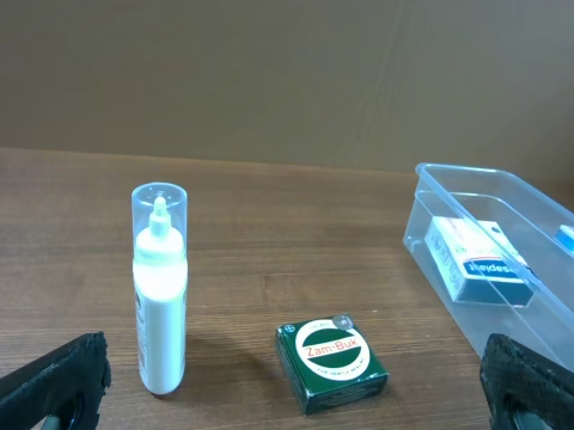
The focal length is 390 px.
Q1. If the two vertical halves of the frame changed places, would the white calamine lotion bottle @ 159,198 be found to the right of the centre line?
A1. Yes

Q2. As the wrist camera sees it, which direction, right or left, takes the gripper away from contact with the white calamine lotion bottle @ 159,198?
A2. Right

